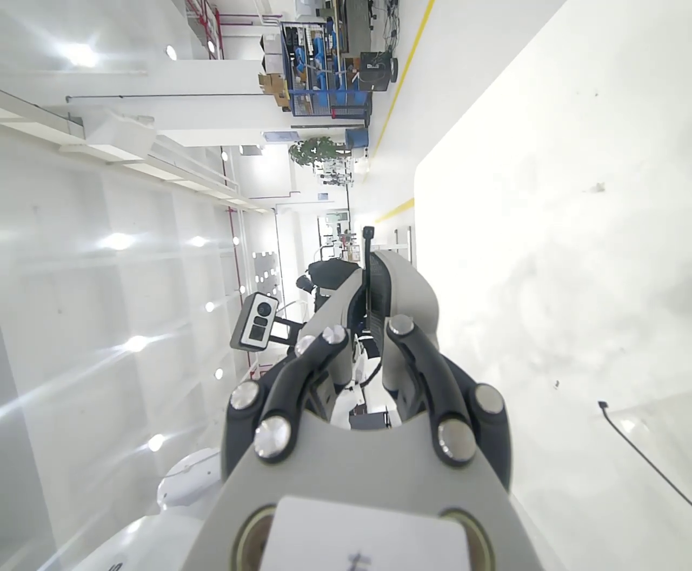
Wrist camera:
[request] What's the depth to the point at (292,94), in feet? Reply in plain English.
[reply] It's 13.7 feet away.
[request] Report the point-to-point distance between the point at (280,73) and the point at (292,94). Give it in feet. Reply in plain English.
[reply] I get 1.1 feet.
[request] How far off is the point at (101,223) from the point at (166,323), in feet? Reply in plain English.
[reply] Just about 6.7 feet.
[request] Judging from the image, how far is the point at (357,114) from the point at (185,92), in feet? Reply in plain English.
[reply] I get 10.1 feet.
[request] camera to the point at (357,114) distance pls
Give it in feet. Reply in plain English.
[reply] It's roughly 15.3 feet from the lens.
